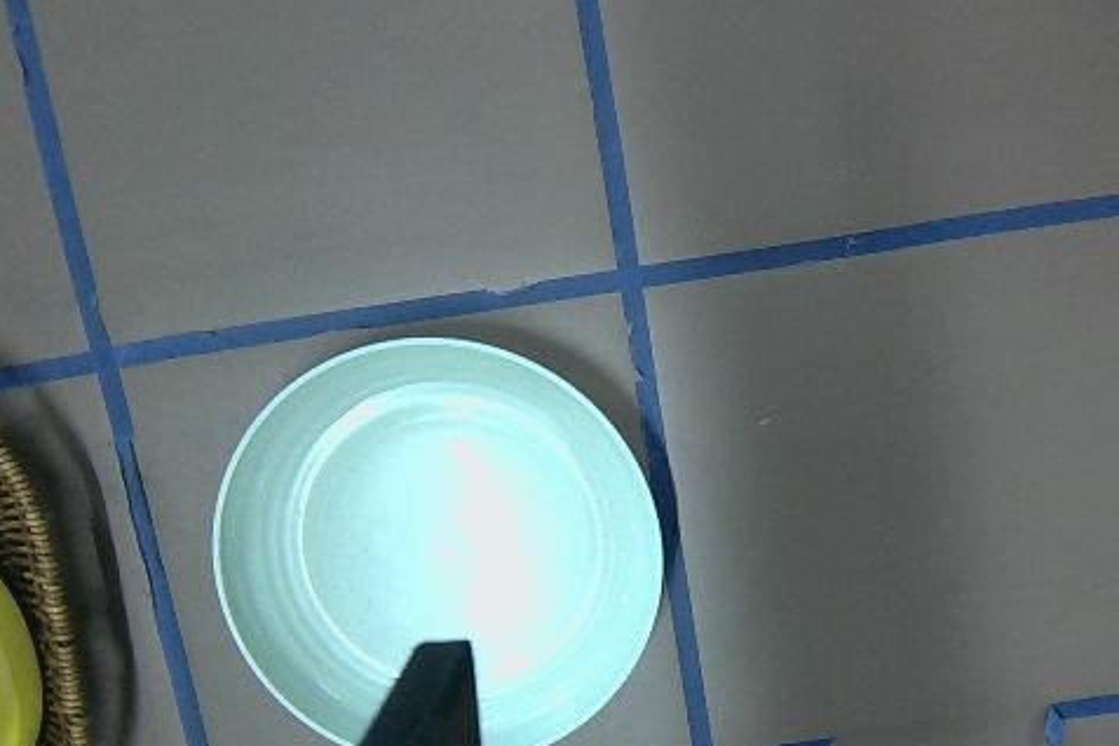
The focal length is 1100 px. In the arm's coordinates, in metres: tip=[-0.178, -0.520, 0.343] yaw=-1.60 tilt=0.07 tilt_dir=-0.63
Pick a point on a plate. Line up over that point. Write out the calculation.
Plate: pixel (428, 489)
Spot straight below the gripper: (739, 373)
Gap right in the image ≈ -0.142 m
Gap up in the image ≈ -0.050 m
Image right, in the arm's axes = (cos(yaw), sin(yaw)) = (cos(-1.60), sin(-1.60)) = (-0.029, -1.000)
Image up, in the arm's axes = (-sin(yaw), cos(yaw)) = (1.000, -0.029)
Move = gap right * image right + gap up * image up = -0.142 * (-0.029, -1.000) + (-0.050) * (1.000, -0.029) = (-0.046, 0.143) m
Goal = tip + move = (-0.178, -0.520) + (-0.046, 0.143) = (-0.224, -0.377) m
Distance to move = sqrt((-0.046)^2 + 0.143^2) = 0.150 m
Lined up to begin with (within 0.02 m)? 0.150 >= 0.02, so no
